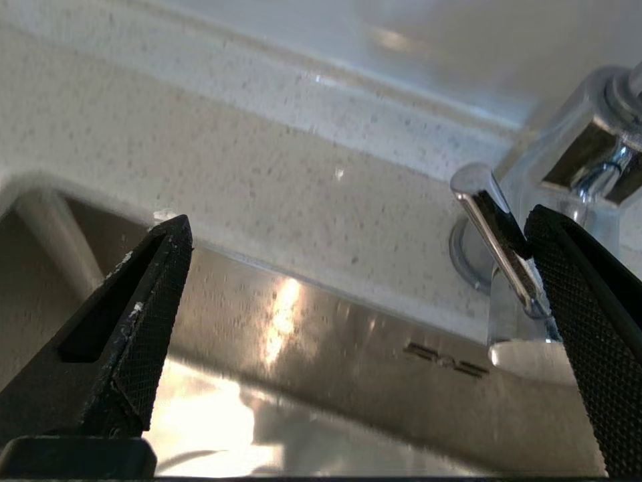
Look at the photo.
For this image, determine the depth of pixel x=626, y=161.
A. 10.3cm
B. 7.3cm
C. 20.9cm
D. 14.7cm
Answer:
D
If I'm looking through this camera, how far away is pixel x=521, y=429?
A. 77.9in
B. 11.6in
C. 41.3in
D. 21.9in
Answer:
B
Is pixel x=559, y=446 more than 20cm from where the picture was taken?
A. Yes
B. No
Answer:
A
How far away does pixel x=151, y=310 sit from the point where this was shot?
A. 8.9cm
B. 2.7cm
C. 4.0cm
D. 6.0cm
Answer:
A
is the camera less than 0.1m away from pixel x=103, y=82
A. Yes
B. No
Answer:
B
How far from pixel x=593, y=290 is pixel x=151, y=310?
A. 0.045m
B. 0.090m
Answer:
B
